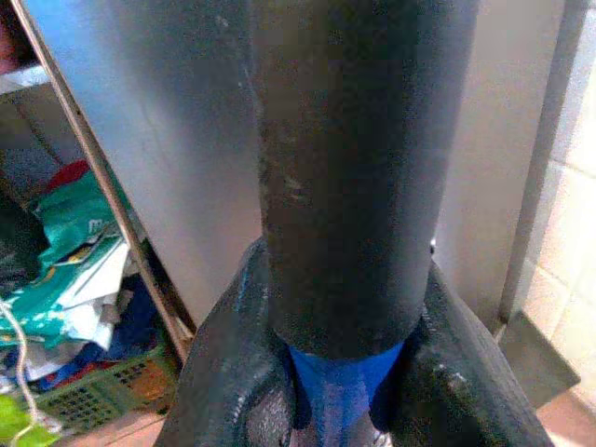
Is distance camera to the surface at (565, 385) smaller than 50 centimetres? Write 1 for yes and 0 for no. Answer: 0
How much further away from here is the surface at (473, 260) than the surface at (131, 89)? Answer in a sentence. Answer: The depth of the surface at (473, 260) minus the depth of the surface at (131, 89) comes out to 31.8 centimetres.
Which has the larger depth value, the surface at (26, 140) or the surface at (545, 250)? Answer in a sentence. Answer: Between the surface at (26, 140) and the surface at (545, 250), the one lying at greater depth is the surface at (26, 140).
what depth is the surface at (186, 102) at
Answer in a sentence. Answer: From the viewpoint of this photo, the surface at (186, 102) is 35.0 centimetres away.
